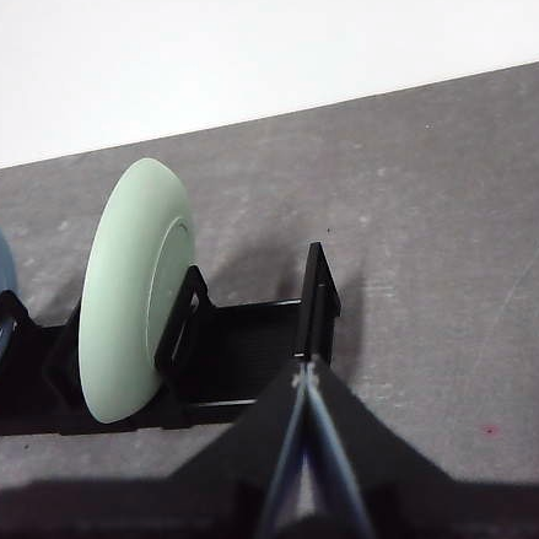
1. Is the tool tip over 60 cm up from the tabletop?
No.
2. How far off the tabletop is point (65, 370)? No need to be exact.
7 cm.
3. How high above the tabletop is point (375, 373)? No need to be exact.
0 cm.
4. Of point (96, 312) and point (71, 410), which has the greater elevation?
Point (96, 312).
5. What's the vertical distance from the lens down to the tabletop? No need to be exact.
36 cm.
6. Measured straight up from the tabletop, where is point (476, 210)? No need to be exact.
0 cm.
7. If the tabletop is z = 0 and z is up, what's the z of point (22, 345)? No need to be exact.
2 cm.
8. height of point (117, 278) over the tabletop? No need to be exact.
16 cm.
